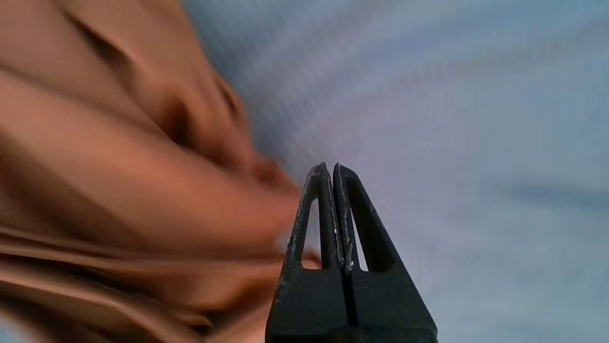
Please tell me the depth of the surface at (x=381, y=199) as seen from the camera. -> 0.248 meters
